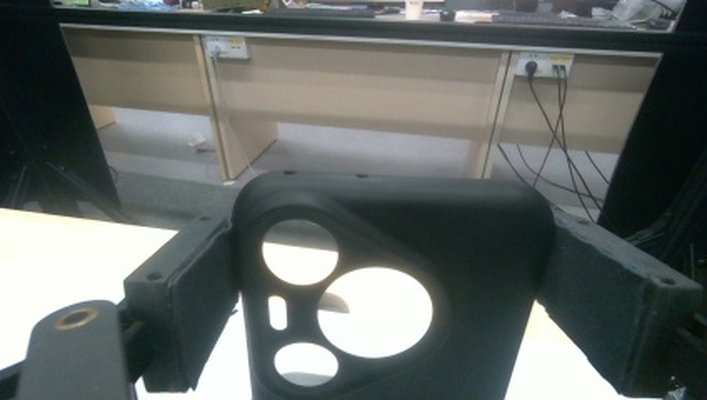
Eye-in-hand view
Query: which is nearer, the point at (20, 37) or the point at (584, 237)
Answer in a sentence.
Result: The point at (584, 237) is in front.
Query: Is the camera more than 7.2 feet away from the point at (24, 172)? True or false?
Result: False
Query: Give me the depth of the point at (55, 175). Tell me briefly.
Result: About 4.2 feet from the camera.
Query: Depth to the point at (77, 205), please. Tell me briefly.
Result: Roughly 4.5 feet from the viewpoint.
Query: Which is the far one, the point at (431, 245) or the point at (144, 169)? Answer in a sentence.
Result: The point at (144, 169) is more distant.
